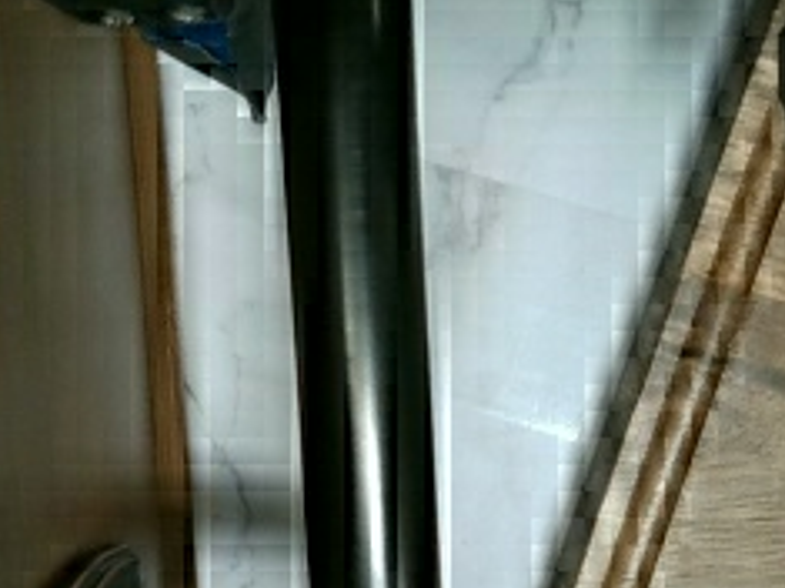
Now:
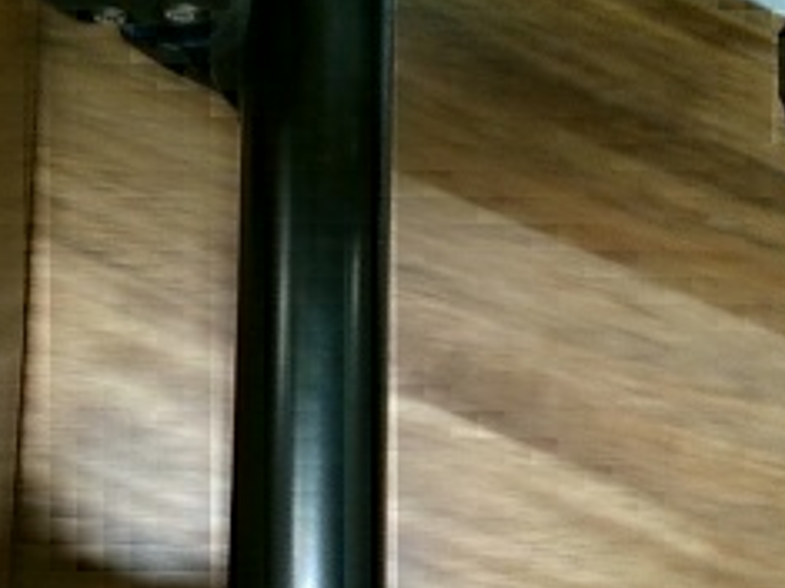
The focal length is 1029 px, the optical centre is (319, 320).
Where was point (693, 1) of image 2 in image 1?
out of view
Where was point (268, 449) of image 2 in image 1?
moved
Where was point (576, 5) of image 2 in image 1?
out of view
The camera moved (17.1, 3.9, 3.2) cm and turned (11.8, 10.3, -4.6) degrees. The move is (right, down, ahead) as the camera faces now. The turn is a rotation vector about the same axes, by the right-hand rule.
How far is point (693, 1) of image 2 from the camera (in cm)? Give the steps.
Same point in image 1: out of view, so can't triangulate
Depth by eye: about 22.5 cm
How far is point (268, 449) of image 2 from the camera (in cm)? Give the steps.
Same point in image 1: it moved, so can't triangulate
Depth by eye: about 13.3 cm
